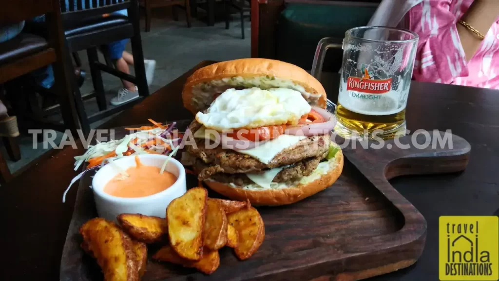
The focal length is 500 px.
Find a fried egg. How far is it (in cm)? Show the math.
Pixel: (254, 108)
Opposite edges: (195, 115), (309, 104)
Size in the image = sqrt((309 - 195)^2 + (115 - 104)^2) = 115 px
Physical size: about 10.2 cm
Depth = focal length * physical size / size in the image = 500 * 10.2 / 115 = 44.3 cm
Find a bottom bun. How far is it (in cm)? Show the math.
Pixel: (281, 193)
Opposite edges: (211, 189), (338, 177)
Size in the image = sqrt((338 - 211)^2 + (189 - 177)^2) = 128 px
Physical size: about 11.2 cm
Depth = focal length * physical size / size in the image = 500 * 11.2 / 128 = 43.8 cm
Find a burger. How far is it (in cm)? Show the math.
Pixel: (261, 132)
Opposite edges: (188, 78), (330, 184)
Size in the image = sqrt((330 - 188)^2 + (184 - 78)^2) = 177 px
Physical size: about 15.9 cm
Depth = focal length * physical size / size in the image = 500 * 15.9 / 177 = 44.9 cm
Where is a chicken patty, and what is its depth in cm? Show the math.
Pixel: (252, 164)
Opposite edges: (188, 152), (328, 149)
Size in the image = sqrt((328 - 188)^2 + (152 - 149)^2) = 140 px
Physical size: about 12.3 cm
Depth = focal length * physical size / size in the image = 500 * 12.3 / 140 = 43.9 cm
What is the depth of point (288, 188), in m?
0.44
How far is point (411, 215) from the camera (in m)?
0.42
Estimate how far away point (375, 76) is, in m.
0.53
